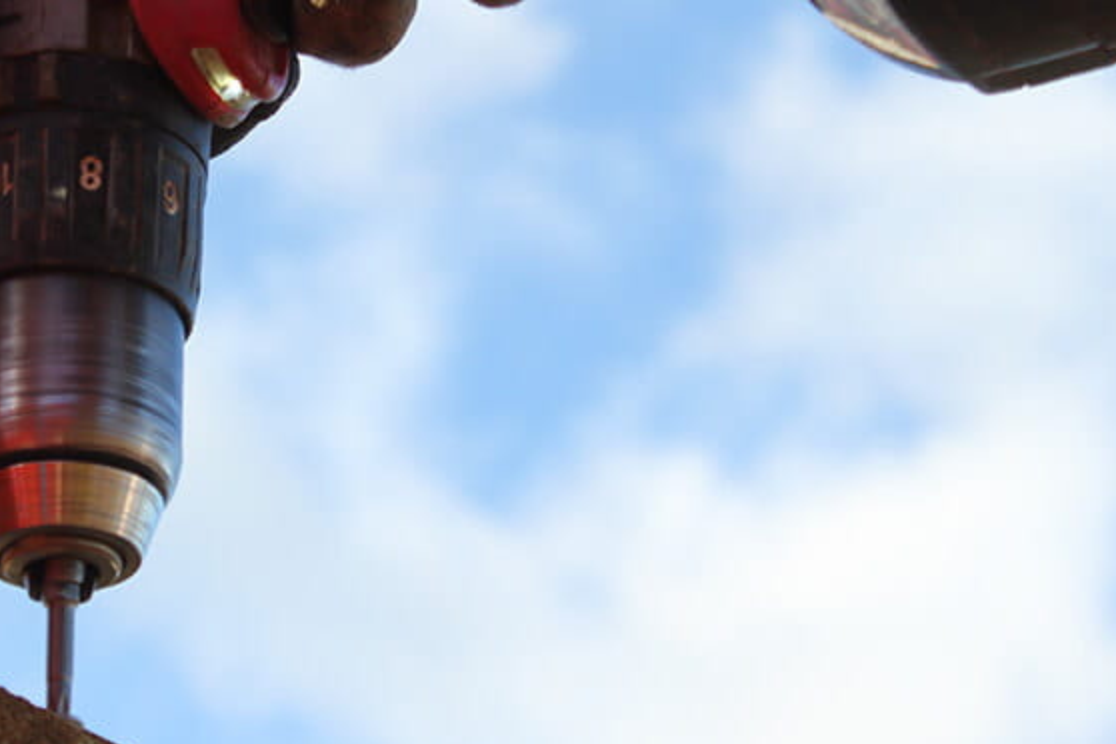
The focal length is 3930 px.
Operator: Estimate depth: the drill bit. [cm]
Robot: 70.3 centimetres.
